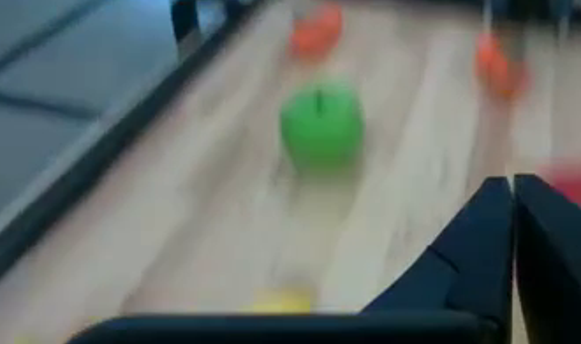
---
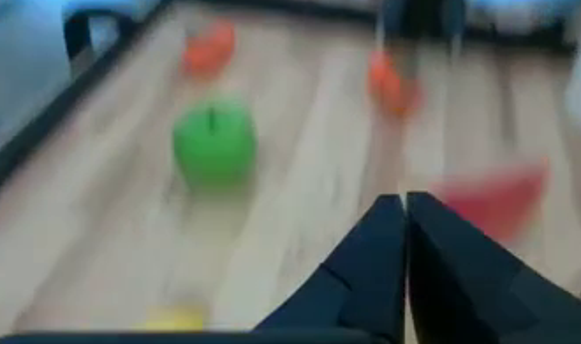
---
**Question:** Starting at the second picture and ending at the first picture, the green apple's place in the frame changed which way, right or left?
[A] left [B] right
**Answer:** [B] right

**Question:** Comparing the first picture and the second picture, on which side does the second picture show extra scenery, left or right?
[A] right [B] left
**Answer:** [A] right

